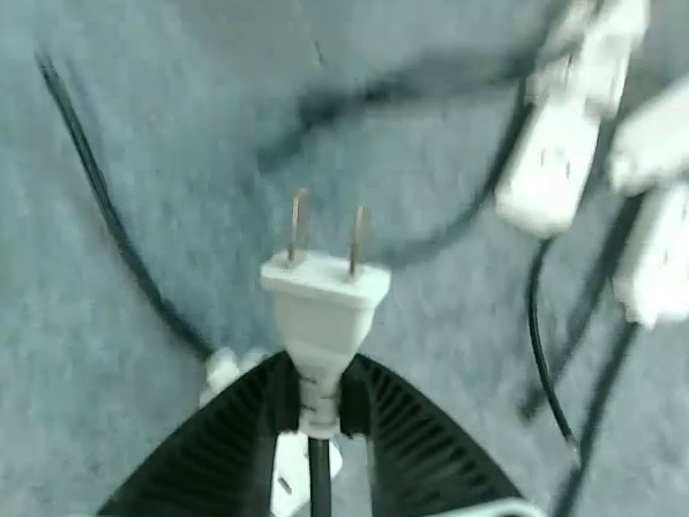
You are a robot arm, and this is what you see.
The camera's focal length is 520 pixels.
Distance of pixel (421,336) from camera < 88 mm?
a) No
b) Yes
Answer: a
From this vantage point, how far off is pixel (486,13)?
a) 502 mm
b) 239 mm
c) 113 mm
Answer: b
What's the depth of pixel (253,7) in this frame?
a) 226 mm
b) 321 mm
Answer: a
